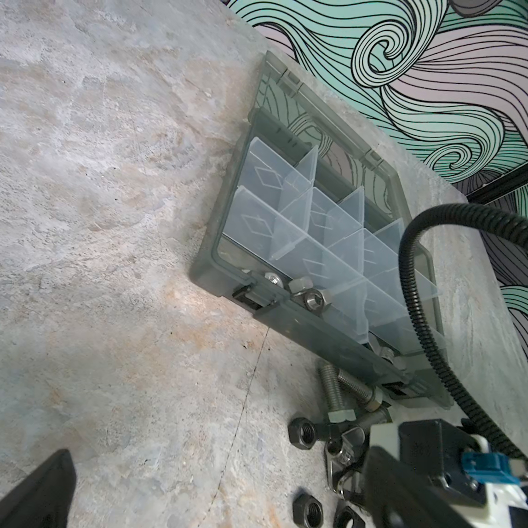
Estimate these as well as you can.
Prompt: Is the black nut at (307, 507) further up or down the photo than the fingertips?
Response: The black nut at (307, 507) is further down in the photo.

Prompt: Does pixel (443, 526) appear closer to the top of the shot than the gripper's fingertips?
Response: No.

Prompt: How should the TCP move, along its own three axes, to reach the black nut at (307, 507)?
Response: It's 6.8 cm right, 15.4 cm down and 7.4 cm forward.

